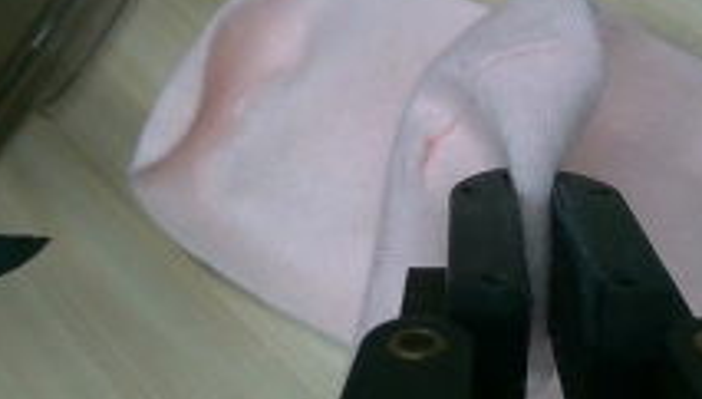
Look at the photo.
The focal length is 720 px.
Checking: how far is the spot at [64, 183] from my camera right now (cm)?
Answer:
Somewhere near 20.1 cm.
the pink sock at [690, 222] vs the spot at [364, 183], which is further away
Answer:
Looks like the spot at [364, 183].
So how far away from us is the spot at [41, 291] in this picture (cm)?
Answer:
Roughly 20.1 cm.
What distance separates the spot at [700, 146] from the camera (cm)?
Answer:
About 13.4 cm from the camera.
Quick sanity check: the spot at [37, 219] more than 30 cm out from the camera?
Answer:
Nope.
